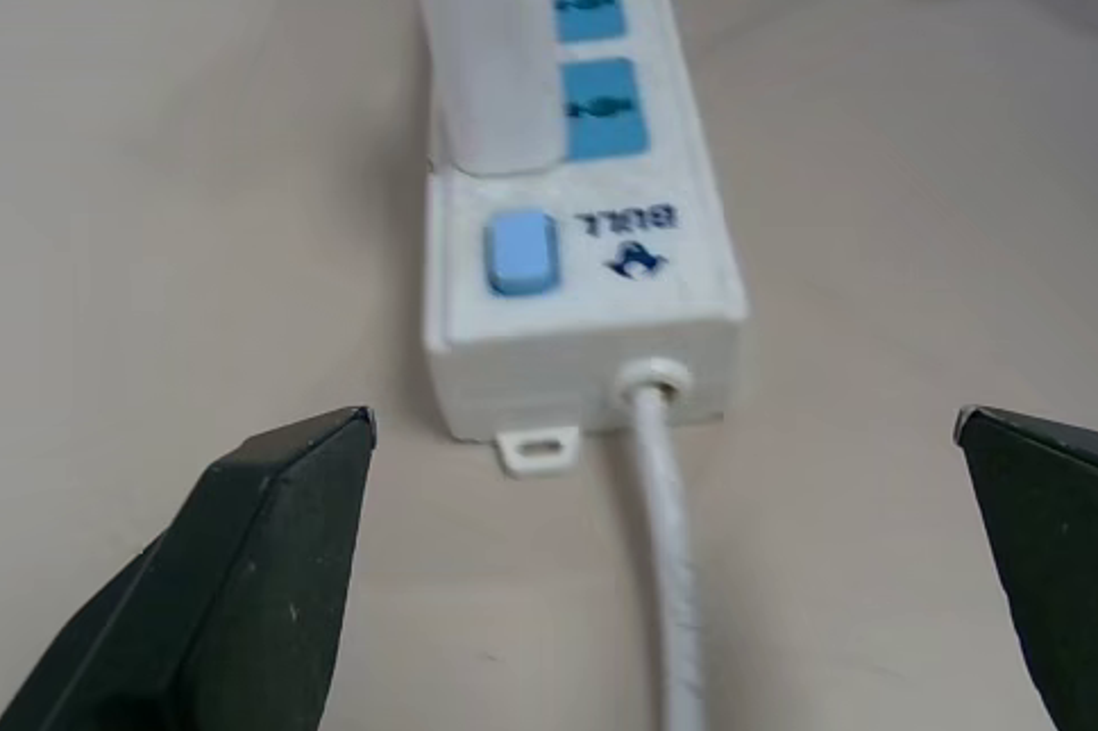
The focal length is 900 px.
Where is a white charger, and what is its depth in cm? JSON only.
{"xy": [484, 10], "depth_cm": 15.4}
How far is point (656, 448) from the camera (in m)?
0.169
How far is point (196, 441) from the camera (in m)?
0.191
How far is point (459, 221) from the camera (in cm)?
17.5
